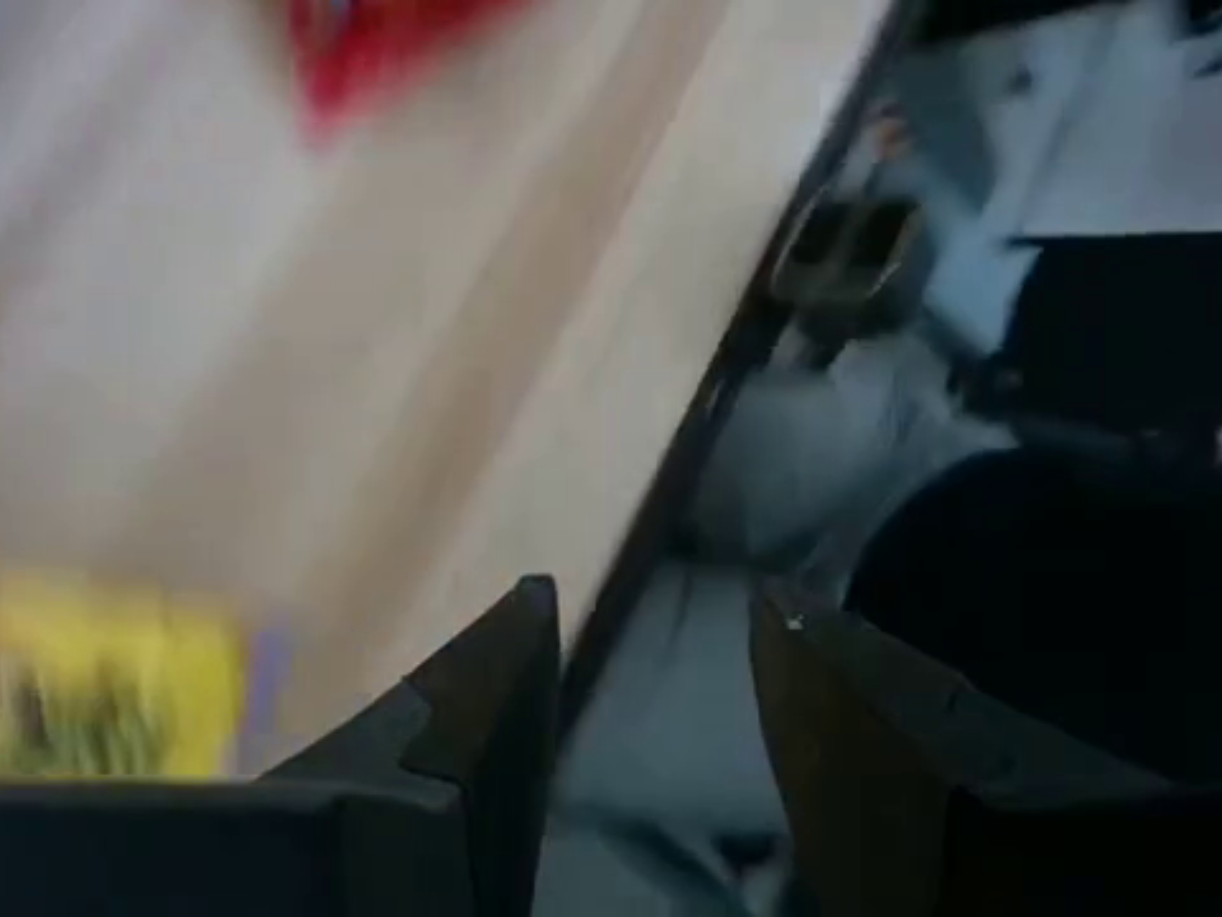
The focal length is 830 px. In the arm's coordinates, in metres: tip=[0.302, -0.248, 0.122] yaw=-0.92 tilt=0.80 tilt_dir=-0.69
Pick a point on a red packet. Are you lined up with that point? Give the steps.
Red packet: at (367, 42)
Going straight down, the gripper lands at: (260, 482)
Error right in the picture ≈ 0.026 m
Error up in the picture ≈ 0.100 m
Picture right, in the arm's axes = (cos(yaw), sin(yaw)) = (cos(-0.92), sin(-0.92)) = (0.606, -0.796)
Picture up, in the arm's axes = (-sin(yaw), cos(yaw)) = (0.796, 0.606)
Move = error right × picture right + error up × picture up = 0.026 × (0.606, -0.796) + 0.100 × (0.796, 0.606) = (0.095, 0.040) m
Goal = tip + move = (0.302, -0.248) + (0.095, 0.040) = (0.397, -0.208) m
Distance to move = √(0.095² + 0.040²) = 0.103 m
Lined up (within 0.02 m)? 0.103 ≥ 0.02, so no
